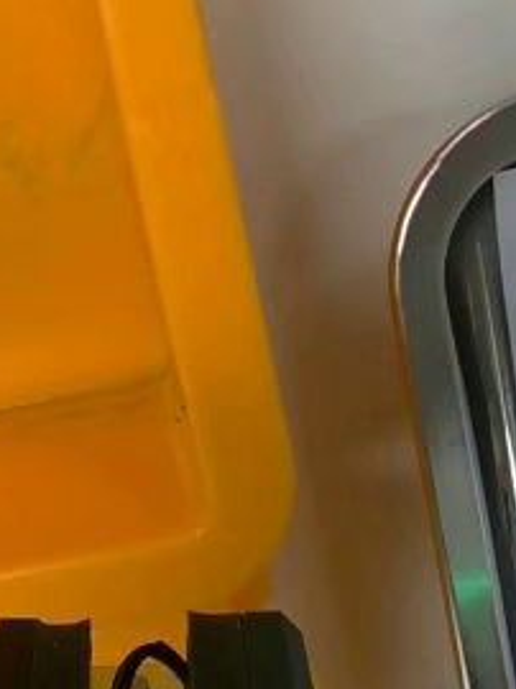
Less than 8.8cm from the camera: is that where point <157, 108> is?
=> no
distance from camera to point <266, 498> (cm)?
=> approx. 19cm
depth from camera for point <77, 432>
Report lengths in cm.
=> approx. 24cm
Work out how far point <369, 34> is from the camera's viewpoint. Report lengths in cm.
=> approx. 23cm
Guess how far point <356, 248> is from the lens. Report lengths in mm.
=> approx. 246mm
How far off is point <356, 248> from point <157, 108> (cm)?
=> approx. 9cm
